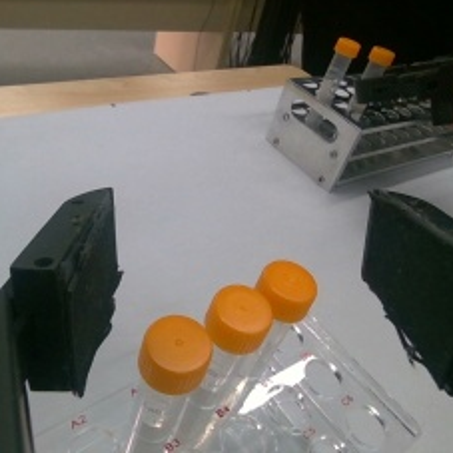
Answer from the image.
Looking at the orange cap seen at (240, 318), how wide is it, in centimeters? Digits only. 2.0
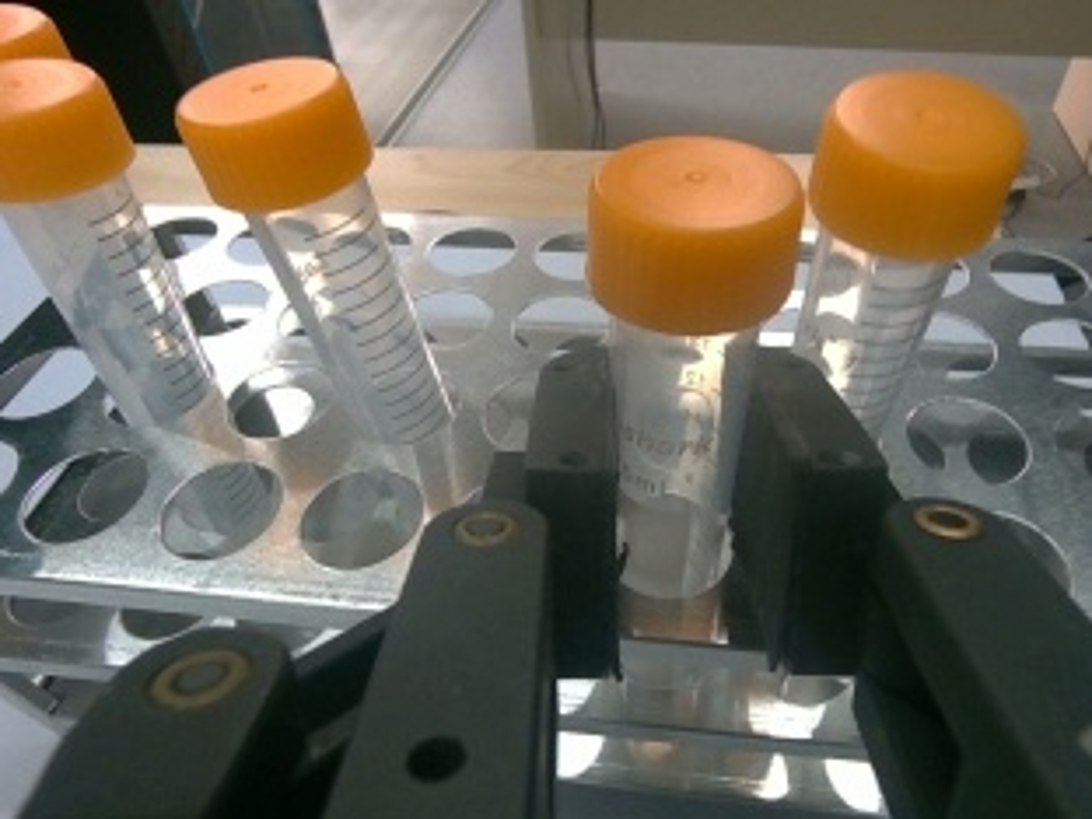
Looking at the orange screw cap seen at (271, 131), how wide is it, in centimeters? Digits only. 2.0
